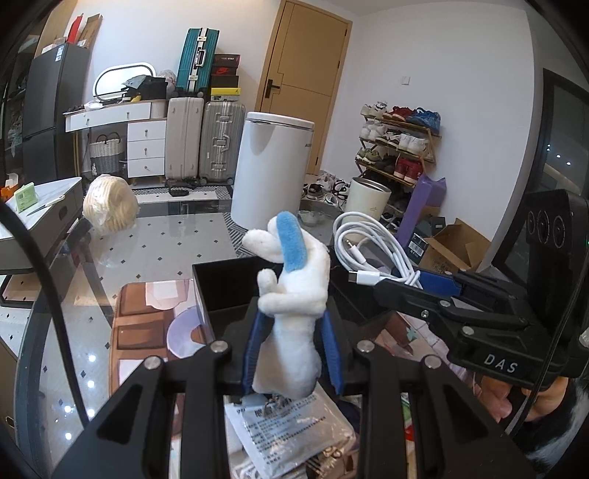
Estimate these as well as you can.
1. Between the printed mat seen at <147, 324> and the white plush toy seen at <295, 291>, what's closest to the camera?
white plush toy
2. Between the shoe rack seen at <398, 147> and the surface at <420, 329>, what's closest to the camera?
surface at <420, 329>
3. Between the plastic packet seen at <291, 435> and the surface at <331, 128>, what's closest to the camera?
plastic packet seen at <291, 435>
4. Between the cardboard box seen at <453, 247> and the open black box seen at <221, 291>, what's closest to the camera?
open black box
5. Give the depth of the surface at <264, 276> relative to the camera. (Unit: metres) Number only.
0.111
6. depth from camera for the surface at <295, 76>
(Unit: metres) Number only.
1.973
